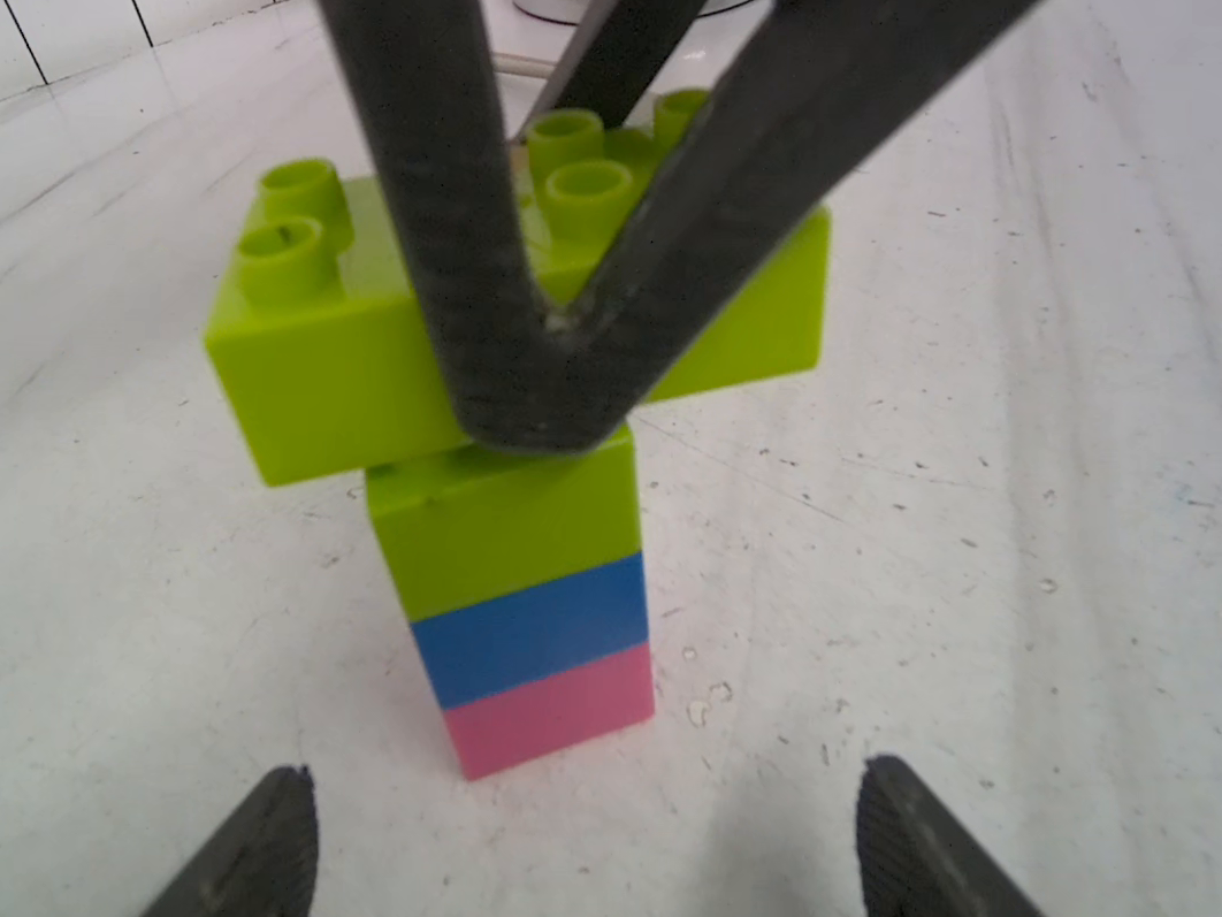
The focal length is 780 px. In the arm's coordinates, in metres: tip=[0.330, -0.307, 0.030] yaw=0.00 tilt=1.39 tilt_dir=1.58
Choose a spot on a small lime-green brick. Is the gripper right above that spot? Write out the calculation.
Small lime-green brick: at (501, 517)
Going straight down, the gripper lands at: (569, 790)
Gap right in the picture ≈ -0.004 m
Gap up in the picture ≈ 0.012 m
Picture right, in the arm's axes = (cos(yaw), sin(yaw)) = (cos(0.00), sin(0.00)) = (1.000, 0.000)
Picture up, in the arm's axes = (-sin(yaw), cos(yaw)) = (0.000, 1.000)
Move = gap right * picture right + gap up * picture up = -0.004 * (1.000, 0.000) + 0.012 * (0.000, 1.000) = (-0.004, 0.012) m
New position = tip + move = (0.330, -0.307) + (-0.004, 0.012) = (0.326, -0.295) m
Length of the move = sqrt((-0.004)^2 + 0.012^2) = 0.013 m
Lined up (within 0.02 m)? 0.013 < 0.02, so yes
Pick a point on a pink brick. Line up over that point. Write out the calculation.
Pink brick: at (548, 712)
Going straight down, the gripper lands at: (569, 790)
Gap right in the picture ≈ -0.003 m
Gap up in the picture ≈ 0.013 m
Picture right, in the arm's axes = (cos(yaw), sin(yaw)) = (cos(0.00), sin(0.00)) = (1.000, 0.000)
Picture up, in the arm's axes = (-sin(yaw), cos(yaw)) = (0.000, 1.000)
Move = gap right * picture right + gap up * picture up = -0.003 * (1.000, 0.000) + 0.013 * (0.000, 1.000) = (-0.003, 0.013) m
New position = tip + move = (0.330, -0.307) + (-0.003, 0.013) = (0.327, -0.294) m
Length of the move = sqrt((-0.003)^2 + 0.013^2) = 0.013 m
Already lined up (within 0.02 m)? 0.013 < 0.02, so yes
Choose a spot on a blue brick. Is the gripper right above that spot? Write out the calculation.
Blue brick: at (529, 628)
Going straight down, the gripper lands at: (569, 790)
Gap right in the picture ≈ -0.003 m
Gap up in the picture ≈ 0.013 m
Picture right, in the arm's axes = (cos(yaw), sin(yaw)) = (cos(0.00), sin(0.00)) = (1.000, 0.000)
Picture up, in the arm's axes = (-sin(yaw), cos(yaw)) = (0.000, 1.000)
Move = gap right * picture right + gap up * picture up = -0.003 * (1.000, 0.000) + 0.013 * (0.000, 1.000) = (-0.003, 0.013) m
New position = tip + move = (0.330, -0.307) + (-0.003, 0.013) = (0.327, -0.294) m
Length of the move = sqrt((-0.003)^2 + 0.013^2) = 0.013 m
Lined up (within 0.02 m)? 0.013 < 0.02, so yes
